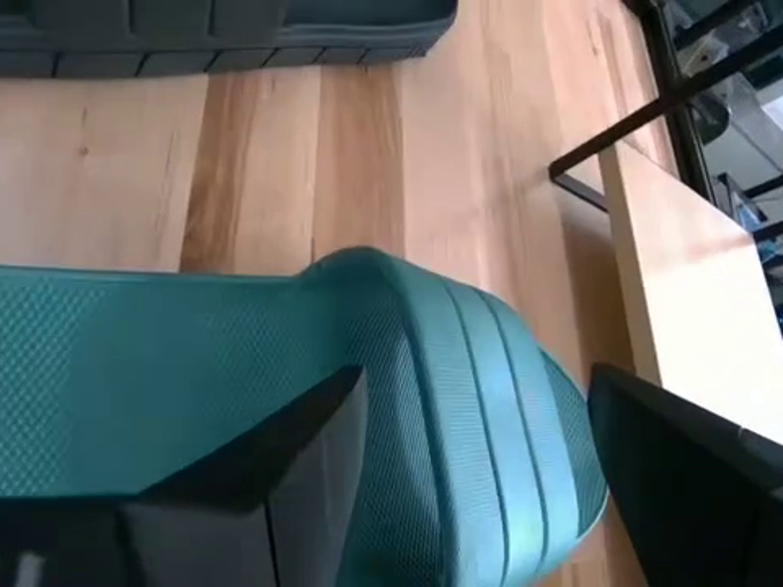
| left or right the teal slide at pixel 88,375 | left |
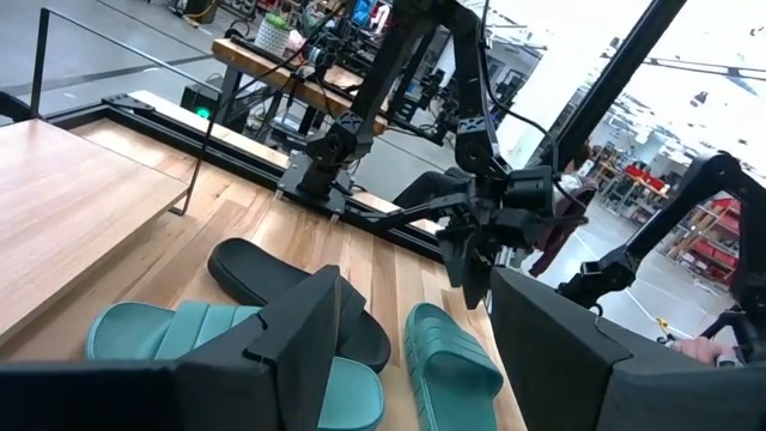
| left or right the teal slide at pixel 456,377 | right |
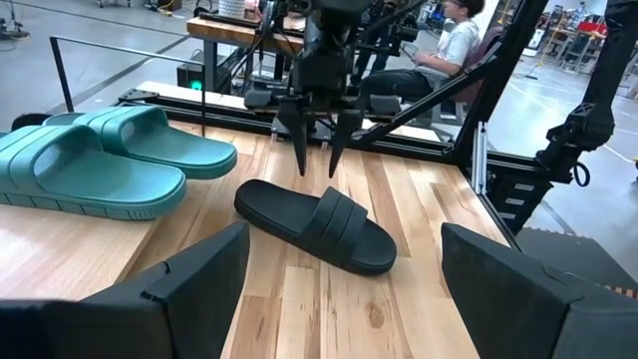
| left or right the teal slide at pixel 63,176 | left |
